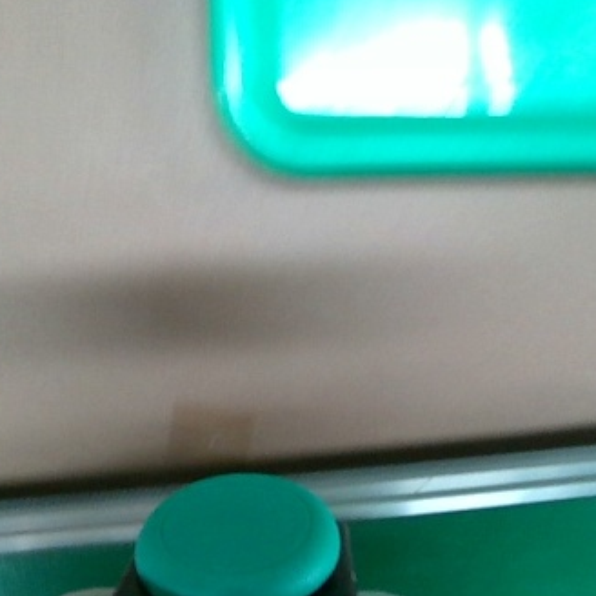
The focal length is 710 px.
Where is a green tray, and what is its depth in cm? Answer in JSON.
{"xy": [444, 20], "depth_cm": 22.9}
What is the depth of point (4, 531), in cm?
18.6
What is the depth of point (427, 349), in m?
0.249
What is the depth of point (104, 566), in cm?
18.4
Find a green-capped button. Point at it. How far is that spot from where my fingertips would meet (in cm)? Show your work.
Where the fingertips would meet: at (250, 566), depth ≈ 16.4 cm
Green-capped button: at (238, 547), depth ≈ 12.4 cm
Ahead = object depth - fingertip depth = 12.4 - 16.4 = -4.0 cm
Right of the fingertips ≈ 0.1 cm
Down from the fingertips ≈ -1.8 cm
Straight-line distance = √(ahead² + right² + down²) = √((-4.0)² + 0.1² + (-1.8)²) = 4.4 cm
